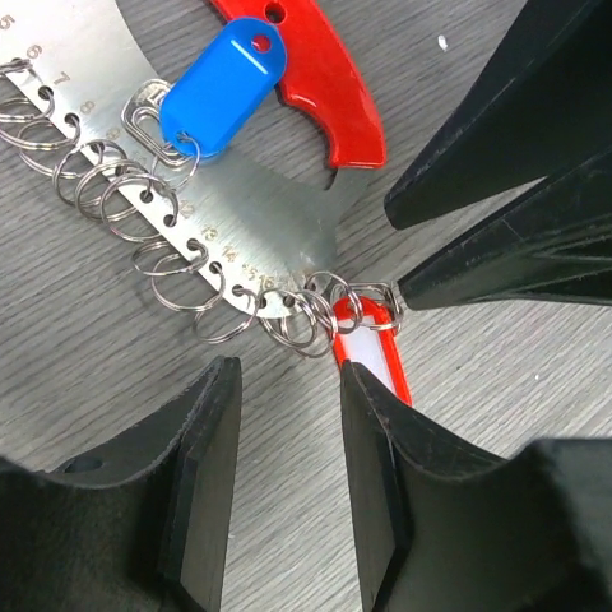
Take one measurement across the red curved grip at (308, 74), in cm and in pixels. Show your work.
True span: about 2.7 cm
Opposite edges: (282, 94), (346, 47)
Apparent span = sqrt((346 - 282)^2 + (94 - 47)^2) = 79 px
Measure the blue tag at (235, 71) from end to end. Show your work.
True span: about 4.9 cm
Opposite edges: (175, 147), (272, 25)
Apparent span = sqrt((272 - 175)^2 + (147 - 25)^2) = 156 px
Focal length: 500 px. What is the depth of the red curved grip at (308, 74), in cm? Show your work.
Distance from the camera = focal length * true span / apparent span = 500 * 2.7 / 79 = 17.1 cm
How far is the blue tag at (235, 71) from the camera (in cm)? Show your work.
Distance from the camera = focal length * true span / apparent span = 500 * 4.9 / 156 = 15.7 cm
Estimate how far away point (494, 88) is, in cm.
11.1
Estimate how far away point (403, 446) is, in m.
0.080
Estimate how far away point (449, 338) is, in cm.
19.0
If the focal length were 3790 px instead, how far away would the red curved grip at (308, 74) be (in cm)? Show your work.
Distance from the camera = focal length * true span / apparent span = 3790 * 2.7 / 79 = 129.5 cm
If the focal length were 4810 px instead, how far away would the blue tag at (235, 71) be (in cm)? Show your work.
Distance from the camera = focal length * true span / apparent span = 4810 * 4.9 / 156 = 151.1 cm
